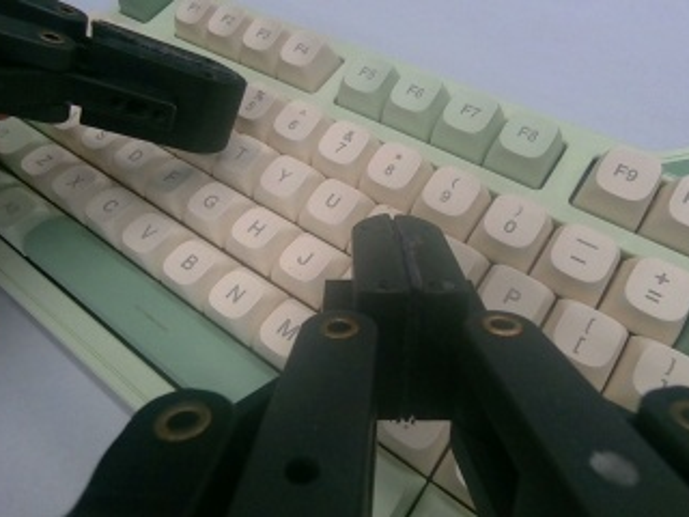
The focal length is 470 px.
more distant of pixel (194,24) / pixel (244,156)	Pixel (194,24)
more distant of pixel (414,483) / pixel (100,242)	Pixel (100,242)
more distant of pixel (194,384) / pixel (296,401)	Pixel (194,384)
true distance pixel (414,483) to pixel (194,384)	6 cm
pixel (276,352) camera range	12 cm
range pixel (100,242) to pixel (244,156)	5 cm
